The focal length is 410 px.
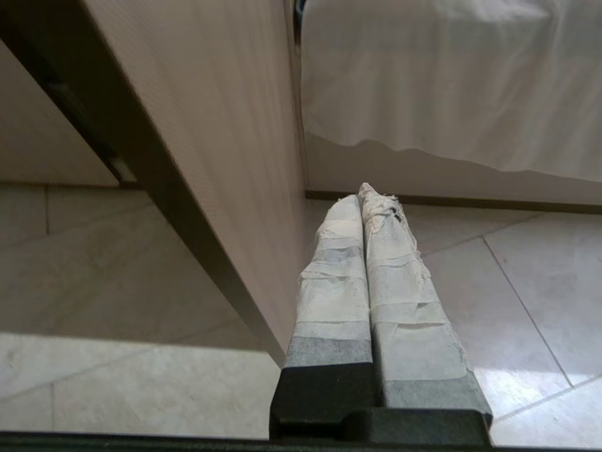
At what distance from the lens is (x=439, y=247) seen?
89.1 centimetres

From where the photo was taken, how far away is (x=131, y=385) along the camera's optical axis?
794mm

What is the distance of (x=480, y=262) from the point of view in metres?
0.87

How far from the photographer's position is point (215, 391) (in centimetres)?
77.5

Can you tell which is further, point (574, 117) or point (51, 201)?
point (51, 201)

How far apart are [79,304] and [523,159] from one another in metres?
0.95

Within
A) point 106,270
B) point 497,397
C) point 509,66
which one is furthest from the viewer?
point 106,270

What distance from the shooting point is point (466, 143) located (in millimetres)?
720

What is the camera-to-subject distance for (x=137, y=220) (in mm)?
982

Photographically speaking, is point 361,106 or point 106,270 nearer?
point 361,106

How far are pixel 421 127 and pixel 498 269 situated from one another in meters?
0.38

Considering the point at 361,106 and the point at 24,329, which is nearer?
the point at 361,106

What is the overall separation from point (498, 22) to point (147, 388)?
0.86 meters

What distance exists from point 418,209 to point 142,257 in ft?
2.11

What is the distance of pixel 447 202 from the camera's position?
3.030 feet

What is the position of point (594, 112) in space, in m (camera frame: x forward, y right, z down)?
(0.618, 0.475, -0.185)

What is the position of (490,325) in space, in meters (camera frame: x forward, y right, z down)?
(0.798, 0.388, 0.204)

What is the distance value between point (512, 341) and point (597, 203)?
37.5 cm

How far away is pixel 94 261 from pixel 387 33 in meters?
0.78

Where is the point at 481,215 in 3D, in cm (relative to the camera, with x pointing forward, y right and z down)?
(92.3, 42.5, -2.4)

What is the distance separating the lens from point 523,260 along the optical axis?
0.86 meters

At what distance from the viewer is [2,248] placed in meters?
0.97

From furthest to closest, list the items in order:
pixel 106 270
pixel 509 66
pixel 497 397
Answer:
pixel 106 270, pixel 497 397, pixel 509 66
